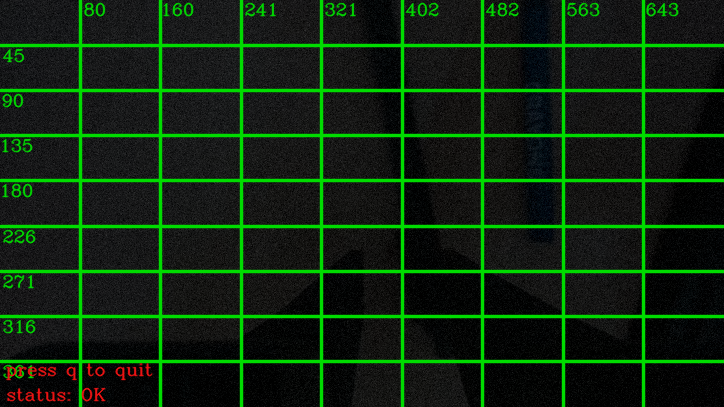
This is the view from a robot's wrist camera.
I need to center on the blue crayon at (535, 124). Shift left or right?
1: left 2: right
2
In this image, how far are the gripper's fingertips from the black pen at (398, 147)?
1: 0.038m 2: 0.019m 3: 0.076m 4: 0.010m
1
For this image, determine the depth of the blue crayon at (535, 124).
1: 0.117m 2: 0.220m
1
